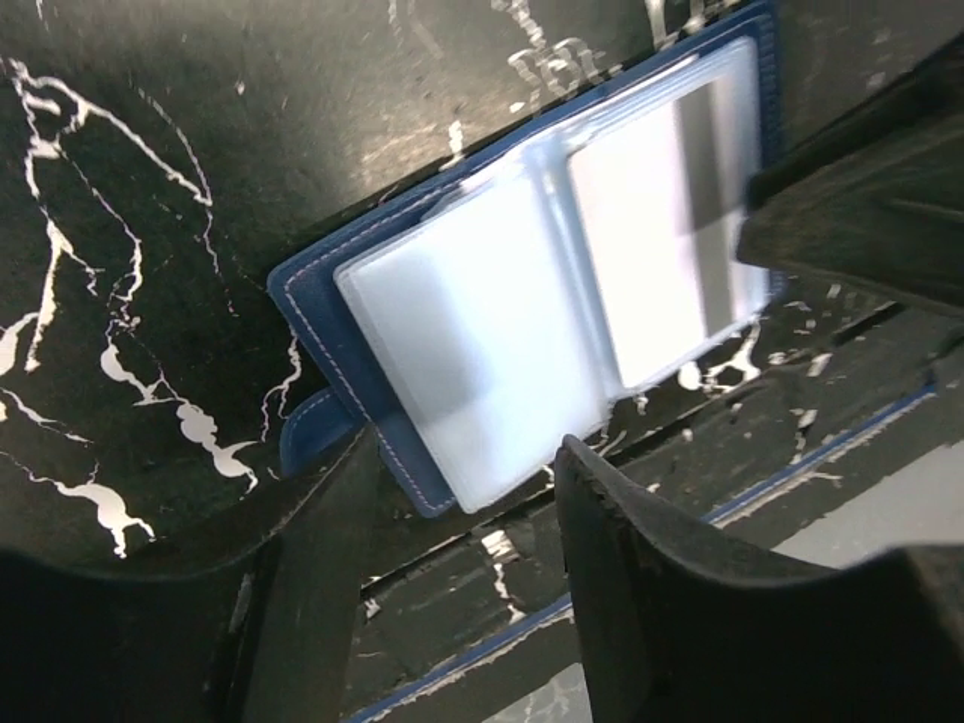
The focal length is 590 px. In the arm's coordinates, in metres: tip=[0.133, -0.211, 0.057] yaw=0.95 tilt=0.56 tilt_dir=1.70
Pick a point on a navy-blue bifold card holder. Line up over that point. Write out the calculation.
Navy-blue bifold card holder: at (479, 317)
Going straight down, the gripper lands at: (429, 395)
Offset right in the picture ≈ 0.016 m
Offset up in the picture ≈ 0.022 m
Picture right, in the arm's axes = (cos(yaw), sin(yaw)) = (cos(0.95), sin(0.95)) = (0.582, 0.813)
Picture up, in the arm's axes = (-sin(yaw), cos(yaw)) = (-0.813, 0.582)
Move = offset right * picture right + offset up * picture up = 0.016 * (0.582, 0.813) + 0.022 * (-0.813, 0.582) = (-0.009, 0.026) m
New position = tip + move = (0.133, -0.211) + (-0.009, 0.026) = (0.124, -0.185) m
Length of the move = sqrt((-0.009)^2 + 0.026^2) = 0.028 m
Lined up before the move (within 0.02 m)? 0.028 >= 0.02, so no
